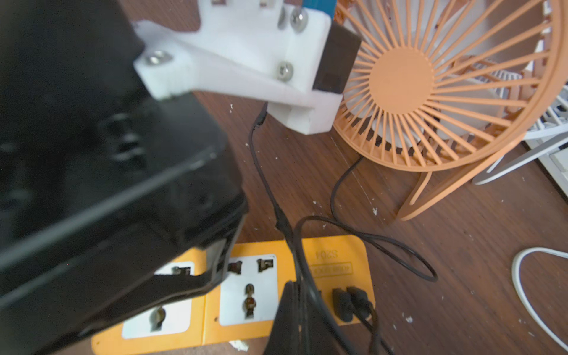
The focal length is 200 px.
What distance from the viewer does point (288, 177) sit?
180 mm

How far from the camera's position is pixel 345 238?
13.3 centimetres

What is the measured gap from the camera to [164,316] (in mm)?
111

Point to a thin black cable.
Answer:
(270, 197)

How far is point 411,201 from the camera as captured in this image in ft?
0.56

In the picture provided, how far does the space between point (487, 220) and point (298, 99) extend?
215 millimetres

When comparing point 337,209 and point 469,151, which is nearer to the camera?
point 469,151

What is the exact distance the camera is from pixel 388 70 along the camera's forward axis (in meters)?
0.12

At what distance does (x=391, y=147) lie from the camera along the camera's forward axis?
16.3 centimetres

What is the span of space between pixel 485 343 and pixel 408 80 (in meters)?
0.19

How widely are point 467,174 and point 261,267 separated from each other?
140mm

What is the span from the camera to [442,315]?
0.501ft

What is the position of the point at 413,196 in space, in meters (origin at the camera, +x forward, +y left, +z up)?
(0.173, -0.108, -0.015)

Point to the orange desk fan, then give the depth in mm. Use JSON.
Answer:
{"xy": [402, 80], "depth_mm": 119}

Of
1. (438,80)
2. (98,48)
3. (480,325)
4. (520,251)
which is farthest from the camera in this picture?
(520,251)

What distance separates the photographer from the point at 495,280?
0.17m

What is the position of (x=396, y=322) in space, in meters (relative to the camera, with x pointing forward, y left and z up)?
(0.148, -0.080, -0.100)

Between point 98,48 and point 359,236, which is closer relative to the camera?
point 98,48

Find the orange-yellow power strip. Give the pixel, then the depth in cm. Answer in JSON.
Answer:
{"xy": [334, 255], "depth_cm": 12.8}

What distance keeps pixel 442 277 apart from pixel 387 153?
0.10 m
